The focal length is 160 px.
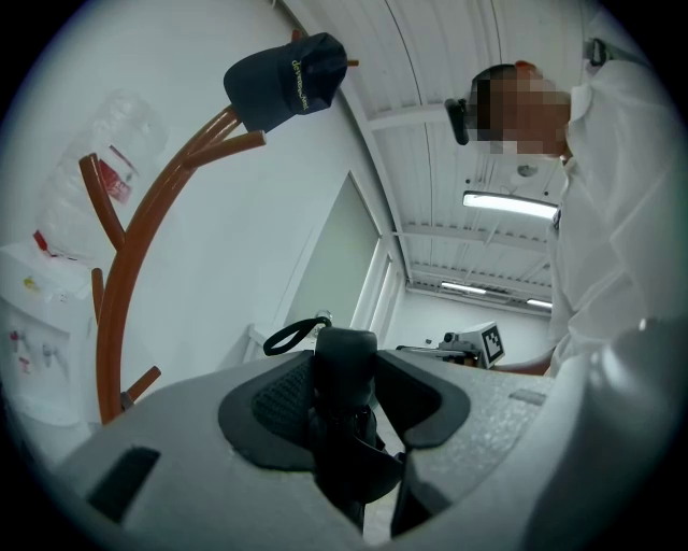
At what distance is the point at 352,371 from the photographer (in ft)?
0.33

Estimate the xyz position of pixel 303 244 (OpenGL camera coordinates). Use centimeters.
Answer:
(-28.9, 19.4, -113.2)

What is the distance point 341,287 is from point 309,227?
3.234ft

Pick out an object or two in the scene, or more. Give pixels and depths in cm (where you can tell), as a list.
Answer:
- dark cap (288, 81)
- umbrella (346, 349): 10.0 cm

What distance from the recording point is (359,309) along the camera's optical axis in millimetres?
2591

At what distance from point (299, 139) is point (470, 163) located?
1.76 m

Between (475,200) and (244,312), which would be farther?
(475,200)

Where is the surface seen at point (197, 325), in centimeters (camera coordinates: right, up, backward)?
(-68.5, -25.0, -58.5)

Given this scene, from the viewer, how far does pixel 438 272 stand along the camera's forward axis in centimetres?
375.0

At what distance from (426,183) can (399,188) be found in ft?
1.27

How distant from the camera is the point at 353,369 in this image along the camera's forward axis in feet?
0.33

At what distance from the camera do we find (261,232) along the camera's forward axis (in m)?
0.83

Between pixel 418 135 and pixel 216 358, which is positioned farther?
pixel 418 135

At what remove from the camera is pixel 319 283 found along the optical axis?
1.55m

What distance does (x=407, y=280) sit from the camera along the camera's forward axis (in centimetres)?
456.9

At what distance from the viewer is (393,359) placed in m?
0.09

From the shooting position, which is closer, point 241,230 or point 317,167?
point 241,230

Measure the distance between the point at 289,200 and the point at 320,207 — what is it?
0.31m
